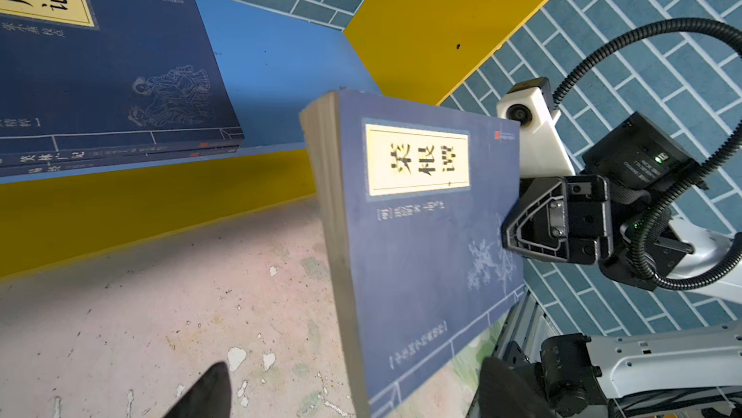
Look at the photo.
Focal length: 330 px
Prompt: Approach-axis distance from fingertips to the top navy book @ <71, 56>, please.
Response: around 15.2 cm

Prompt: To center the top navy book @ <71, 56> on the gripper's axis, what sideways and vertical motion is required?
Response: 16.9 cm left; 6.3 cm up

